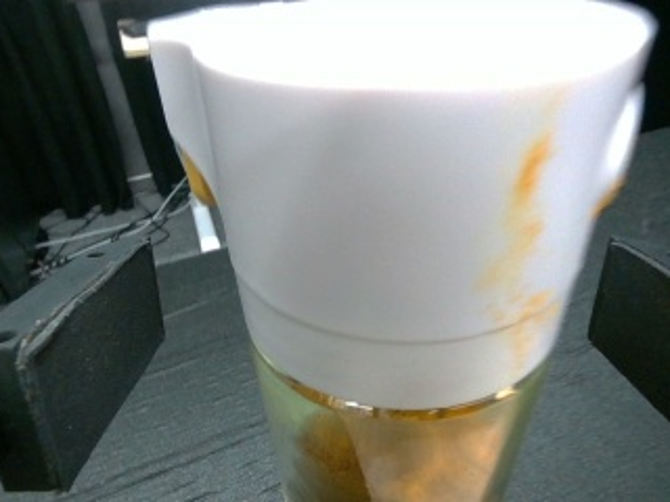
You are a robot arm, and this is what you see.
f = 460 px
What's the depth of the surface at (664, 275) in this frame? 77 millimeters
What's the depth of the surface at (51, 120) in this frame? 1649 millimeters
What's the depth of the surface at (47, 358) in this frame? 62 millimeters
What's the depth of the surface at (231, 425) in this frame? 373 millimeters
What's the depth of the surface at (107, 264) in this frame? 78 millimeters
What's the depth of the surface at (9, 168) in this frame? 1585 millimeters
What's the distance from my viewpoint to the surface at (631, 360)? 87 millimeters
How far do you reckon the surface at (107, 264) is from the surface at (47, 358)? 20 millimeters
